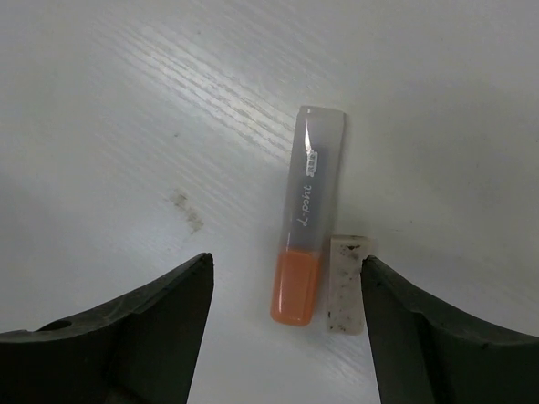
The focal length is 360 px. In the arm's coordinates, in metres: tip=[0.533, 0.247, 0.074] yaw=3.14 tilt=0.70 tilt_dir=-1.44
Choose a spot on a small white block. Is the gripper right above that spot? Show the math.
Small white block: pixel (349, 250)
Going straight down, the gripper lands at: (297, 240)
Gap right in the image ≈ 0.027 m
Gap up in the image ≈ -0.005 m
Image right, in the arm's axes = (cos(yaw), sin(yaw)) = (cos(3.14), sin(3.14)) = (-1.000, 0.002)
Image up, in the arm's axes = (-sin(yaw), cos(yaw)) = (-0.002, -1.000)
Move = gap right × image right + gap up × image up = 0.027 × (-1.000, 0.002) + (-0.005) × (-0.002, -1.000) = (-0.027, 0.005) m
New position = tip + move = (0.533, 0.247) + (-0.027, 0.005) = (0.506, 0.252) m
Distance to move = √((-0.027)² + 0.005²) = 0.027 m
Lined up (within 0.02 m)? 0.027 ≥ 0.02, so no
